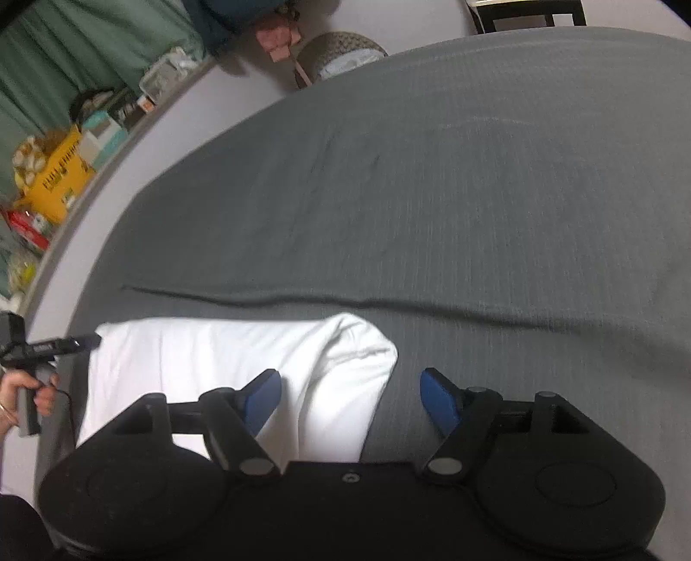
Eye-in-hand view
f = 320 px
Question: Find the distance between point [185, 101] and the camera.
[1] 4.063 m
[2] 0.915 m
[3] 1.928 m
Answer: [2] 0.915 m

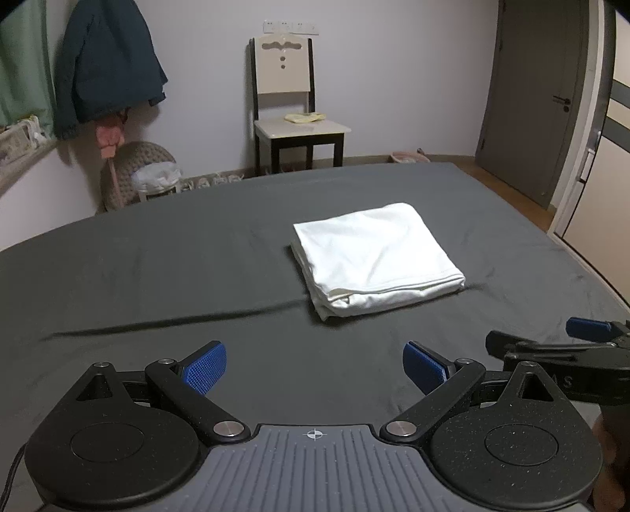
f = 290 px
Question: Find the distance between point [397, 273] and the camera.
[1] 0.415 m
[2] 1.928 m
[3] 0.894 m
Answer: [1] 0.415 m

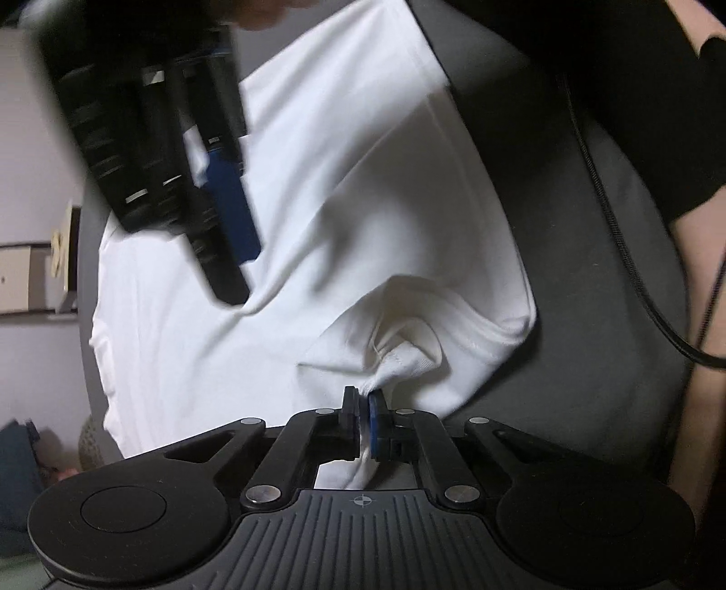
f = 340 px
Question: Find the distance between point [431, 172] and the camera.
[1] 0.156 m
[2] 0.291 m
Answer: [1] 0.156 m

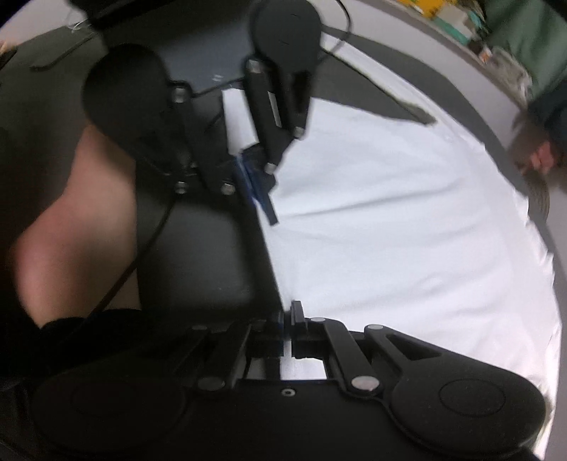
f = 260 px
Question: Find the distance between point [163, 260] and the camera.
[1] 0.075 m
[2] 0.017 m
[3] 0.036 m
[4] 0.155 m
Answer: [4] 0.155 m

